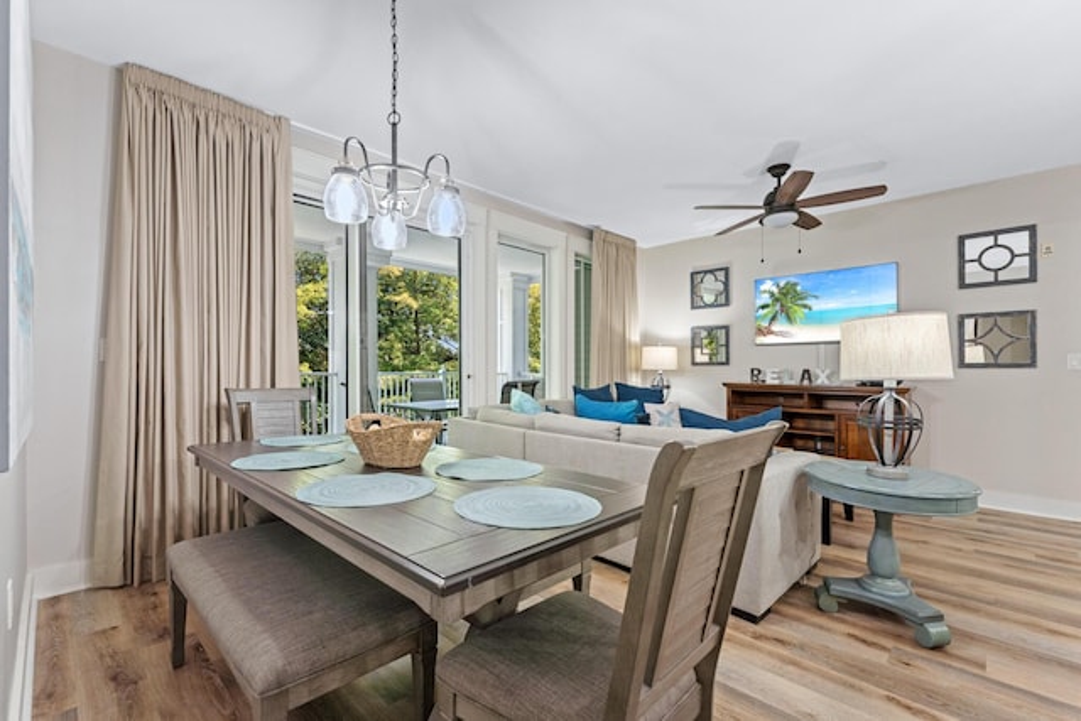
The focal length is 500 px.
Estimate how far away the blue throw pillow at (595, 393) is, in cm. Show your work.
Endpoints: (573, 394), (612, 393)
Actual size ≈ 34.6 cm
Size in pixels = sqrt((612 - 573)^2 + (394 - 393)^2) = 39 px
Depth = focal length * actual size / size in pixels = 500 * 34.6 / 39 = 443.6 cm
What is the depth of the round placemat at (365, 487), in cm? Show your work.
Endpoints: (296, 494), (436, 485)
Actual size ≈ 39.8 cm
Size in pixels = sqrt((436 - 296)^2 + (494 - 485)^2) = 140 px
Depth = focal length * actual size / size in pixels = 500 * 39.8 / 140 = 142.1 cm
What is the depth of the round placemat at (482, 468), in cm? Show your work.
Endpoints: (435, 468), (543, 468)
Actual size ≈ 36.6 cm
Size in pixels = 543 - 435 = 108 px
Depth = focal length * actual size / size in pixels = 500 * 36.6 / 108 = 169.4 cm
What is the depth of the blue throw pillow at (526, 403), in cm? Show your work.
Endpoints: (510, 396), (543, 410)
Actual size ≈ 24.0 cm
Size in pixels = sqrt((543 - 510)^2 + (410 - 396)^2) = 36 px
Depth = focal length * actual size / size in pixels = 500 * 24.0 / 36 = 333.3 cm
